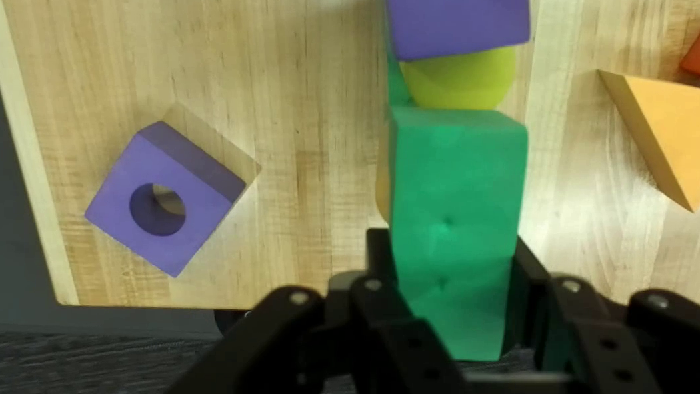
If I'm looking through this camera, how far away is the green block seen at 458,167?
0.141 m
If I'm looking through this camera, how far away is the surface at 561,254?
0.361 m
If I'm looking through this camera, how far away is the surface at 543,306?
0.129 m
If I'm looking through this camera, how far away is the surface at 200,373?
0.091 m
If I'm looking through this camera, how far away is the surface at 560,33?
0.309 m
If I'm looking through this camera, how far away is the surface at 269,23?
0.318 m
